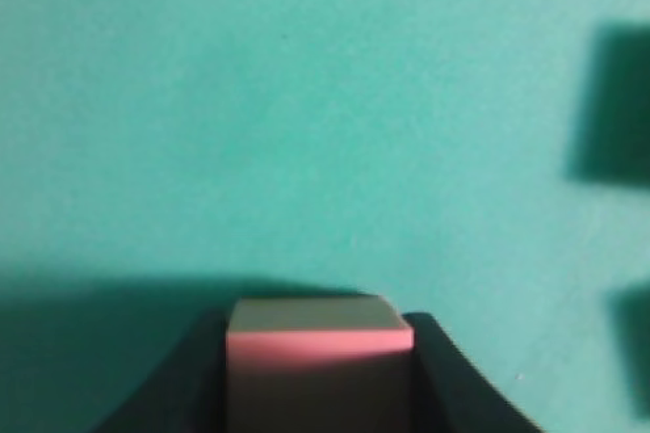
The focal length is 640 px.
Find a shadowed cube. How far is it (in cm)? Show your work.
Position in the image: (319, 377)
Opposite edges: (229, 400), (409, 400)
Size in the image = 409 - 229 = 180 px
Physical size ≈ 2.8 cm
Distance from the camera = focal length * physical size / size in the image = 640 * 2.8 / 180 = 10.0 cm
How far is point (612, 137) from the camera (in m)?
0.12
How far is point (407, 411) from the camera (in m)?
0.11
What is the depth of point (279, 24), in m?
0.12
